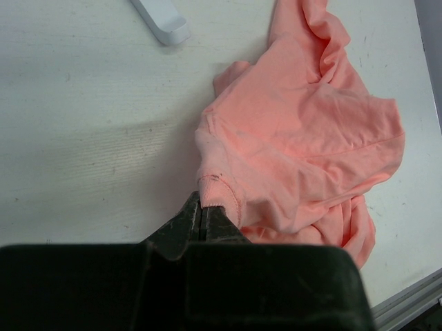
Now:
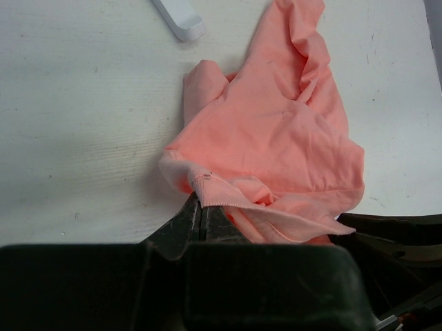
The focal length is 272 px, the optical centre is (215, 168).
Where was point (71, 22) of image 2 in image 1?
[38, 24]
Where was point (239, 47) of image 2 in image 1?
[228, 50]
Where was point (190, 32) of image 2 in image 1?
[173, 35]
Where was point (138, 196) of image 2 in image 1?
[118, 218]
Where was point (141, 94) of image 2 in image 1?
[120, 103]
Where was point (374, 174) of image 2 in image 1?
hidden
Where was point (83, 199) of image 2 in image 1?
[56, 224]
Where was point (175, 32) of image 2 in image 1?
[157, 35]
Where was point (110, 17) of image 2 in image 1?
[83, 19]
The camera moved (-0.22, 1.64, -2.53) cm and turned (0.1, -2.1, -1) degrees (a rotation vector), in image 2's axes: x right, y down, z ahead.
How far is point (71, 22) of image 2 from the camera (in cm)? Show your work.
Same point in image 1: (38, 24)
Lens distortion: small
Corrected for the turn = (38, 24) rotated by (-0.1, 2.1, 1) degrees = (54, 25)
Parallax in x = 54 - 71 = -17 px
Pixels from centre = 54 - 215 = -161 px
Depth = (focal length * move right - pixels from centre * move ahead) / parallax = (272 * (-0.22) - (-161) * (-2.53)) / (-17) = (-59.84 - 407.33) / (-17) = -467.17 / (-17) = 27.5 cm
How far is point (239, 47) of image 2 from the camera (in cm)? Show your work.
Same point in image 1: (228, 50)
Lens distortion: small
Corrected for the turn = (228, 50) rotated by (-0.1, 2.1, 1) degrees = (240, 51)
Parallax in y = 51 - 47 = 4 px, too small to triangulate
Estimated depth ~ 35.4 cm
